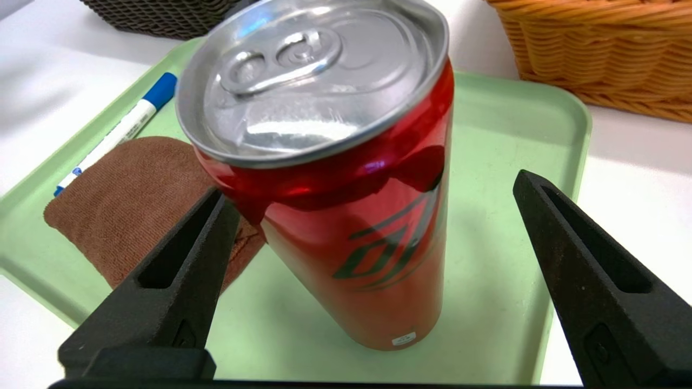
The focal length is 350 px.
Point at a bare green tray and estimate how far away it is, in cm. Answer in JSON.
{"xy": [522, 122], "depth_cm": 24.2}
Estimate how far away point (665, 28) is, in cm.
16.1
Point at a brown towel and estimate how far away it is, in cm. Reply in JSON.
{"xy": [131, 196], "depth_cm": 19.4}
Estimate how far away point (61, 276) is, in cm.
23.3
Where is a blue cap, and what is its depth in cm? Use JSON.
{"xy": [159, 95], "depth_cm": 31.9}
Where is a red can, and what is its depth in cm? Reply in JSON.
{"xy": [315, 89], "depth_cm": 6.2}
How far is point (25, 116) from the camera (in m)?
0.367
